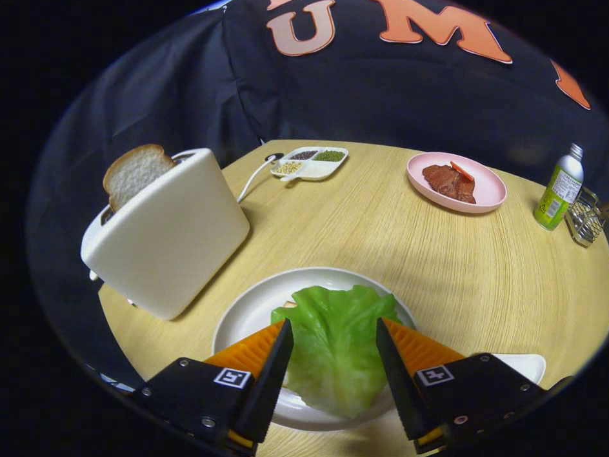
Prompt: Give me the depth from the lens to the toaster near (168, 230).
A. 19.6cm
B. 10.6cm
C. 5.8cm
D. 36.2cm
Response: A

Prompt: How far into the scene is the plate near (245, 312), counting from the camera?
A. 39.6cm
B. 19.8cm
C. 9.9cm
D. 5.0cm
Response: B

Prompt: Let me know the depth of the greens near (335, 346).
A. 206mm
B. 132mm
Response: B

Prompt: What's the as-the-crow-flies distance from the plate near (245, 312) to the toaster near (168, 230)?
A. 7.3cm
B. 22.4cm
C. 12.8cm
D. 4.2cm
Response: C

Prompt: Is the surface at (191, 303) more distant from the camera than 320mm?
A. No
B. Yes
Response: A

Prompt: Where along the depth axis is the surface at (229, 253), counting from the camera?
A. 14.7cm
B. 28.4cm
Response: B

